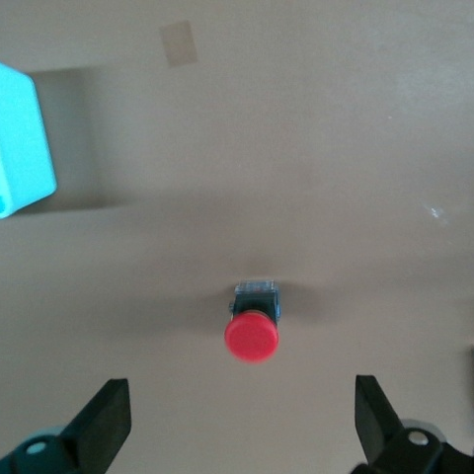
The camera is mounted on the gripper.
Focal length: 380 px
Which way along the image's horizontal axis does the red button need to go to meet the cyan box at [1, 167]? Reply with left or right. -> left
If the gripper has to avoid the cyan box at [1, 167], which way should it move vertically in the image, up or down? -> down
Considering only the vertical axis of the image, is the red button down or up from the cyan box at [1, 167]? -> down
